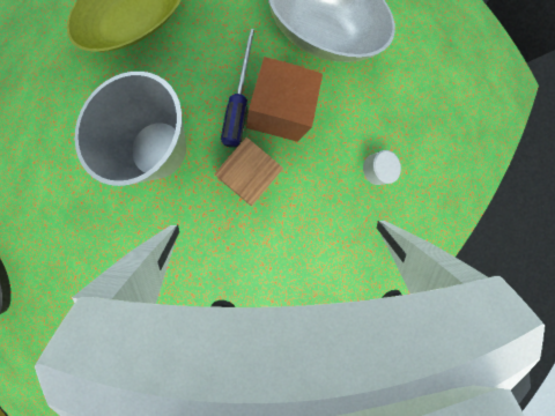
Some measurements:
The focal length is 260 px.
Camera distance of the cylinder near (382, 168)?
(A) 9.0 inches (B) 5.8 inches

(A)

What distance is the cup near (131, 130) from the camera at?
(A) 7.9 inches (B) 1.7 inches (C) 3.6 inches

(A)

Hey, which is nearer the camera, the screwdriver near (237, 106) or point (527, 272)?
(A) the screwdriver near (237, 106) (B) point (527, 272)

(A)

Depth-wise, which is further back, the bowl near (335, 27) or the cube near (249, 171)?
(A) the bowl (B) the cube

(A)

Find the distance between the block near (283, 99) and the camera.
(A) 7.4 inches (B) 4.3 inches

(A)

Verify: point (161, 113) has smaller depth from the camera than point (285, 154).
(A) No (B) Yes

(B)

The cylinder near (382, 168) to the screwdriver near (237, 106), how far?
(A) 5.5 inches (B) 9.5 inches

(A)

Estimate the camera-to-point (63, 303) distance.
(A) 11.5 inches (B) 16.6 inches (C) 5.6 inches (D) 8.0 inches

(D)

